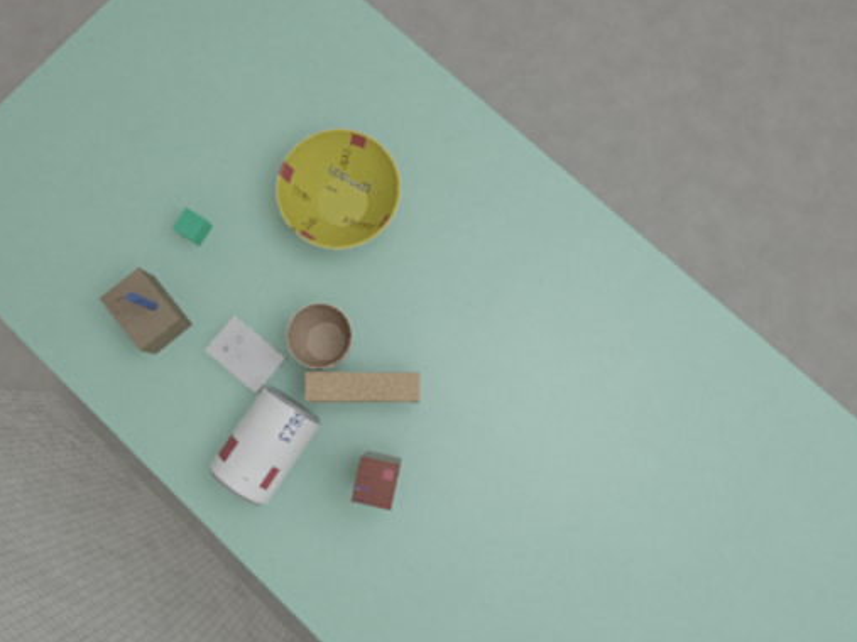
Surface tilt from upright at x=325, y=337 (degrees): 90
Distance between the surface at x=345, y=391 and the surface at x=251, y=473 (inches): 5.1
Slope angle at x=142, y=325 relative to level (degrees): 0
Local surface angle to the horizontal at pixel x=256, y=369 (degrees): 0
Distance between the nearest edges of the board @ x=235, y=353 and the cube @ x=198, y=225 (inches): 3.8
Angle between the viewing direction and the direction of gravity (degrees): 7
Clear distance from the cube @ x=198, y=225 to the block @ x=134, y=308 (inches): 2.2
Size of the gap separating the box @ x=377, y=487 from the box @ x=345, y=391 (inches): 2.1
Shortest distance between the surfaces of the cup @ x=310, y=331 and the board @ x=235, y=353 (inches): 0.9
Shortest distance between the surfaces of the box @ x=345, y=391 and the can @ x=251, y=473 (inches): 0.4
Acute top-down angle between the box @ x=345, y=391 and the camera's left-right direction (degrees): 0
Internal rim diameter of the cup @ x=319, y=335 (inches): 2.7
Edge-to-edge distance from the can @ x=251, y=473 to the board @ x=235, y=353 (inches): 0.6
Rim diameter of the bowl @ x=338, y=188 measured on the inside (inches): 5.3
